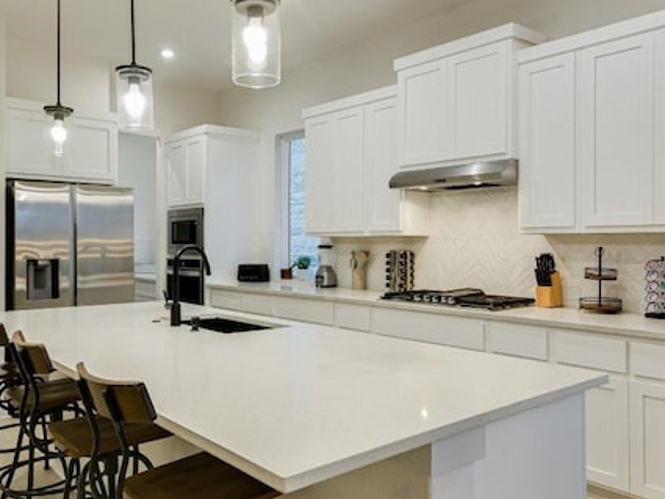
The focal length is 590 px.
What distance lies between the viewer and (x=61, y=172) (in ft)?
15.6

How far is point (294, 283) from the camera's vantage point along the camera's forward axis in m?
5.43

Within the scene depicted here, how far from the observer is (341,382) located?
5.52ft

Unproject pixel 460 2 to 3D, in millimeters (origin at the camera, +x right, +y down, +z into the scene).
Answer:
(893, -1725, 4098)

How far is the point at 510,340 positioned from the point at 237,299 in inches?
108

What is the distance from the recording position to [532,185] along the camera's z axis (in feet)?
11.2

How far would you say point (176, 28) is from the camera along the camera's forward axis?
4.64 meters

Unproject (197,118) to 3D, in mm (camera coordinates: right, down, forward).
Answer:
(-1480, -1442, 6367)

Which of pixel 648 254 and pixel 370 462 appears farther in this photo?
pixel 648 254

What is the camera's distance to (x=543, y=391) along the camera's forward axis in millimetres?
1609

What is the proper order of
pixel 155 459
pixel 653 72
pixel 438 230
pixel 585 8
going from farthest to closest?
pixel 438 230
pixel 585 8
pixel 653 72
pixel 155 459

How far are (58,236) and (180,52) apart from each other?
1955 mm

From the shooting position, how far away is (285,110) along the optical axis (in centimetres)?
569

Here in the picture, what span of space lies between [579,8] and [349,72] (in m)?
2.00

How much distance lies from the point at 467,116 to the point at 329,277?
1.93 meters

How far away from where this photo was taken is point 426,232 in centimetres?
438

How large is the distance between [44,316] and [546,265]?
2892 mm

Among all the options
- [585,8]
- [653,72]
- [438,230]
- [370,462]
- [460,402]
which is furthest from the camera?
[438,230]

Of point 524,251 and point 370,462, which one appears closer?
point 370,462

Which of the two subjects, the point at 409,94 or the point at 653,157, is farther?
the point at 409,94

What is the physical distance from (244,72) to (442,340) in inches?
82.9

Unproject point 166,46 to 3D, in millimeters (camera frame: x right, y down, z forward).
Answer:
(-1444, -1768, 5028)

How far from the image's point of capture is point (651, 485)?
2.71 meters
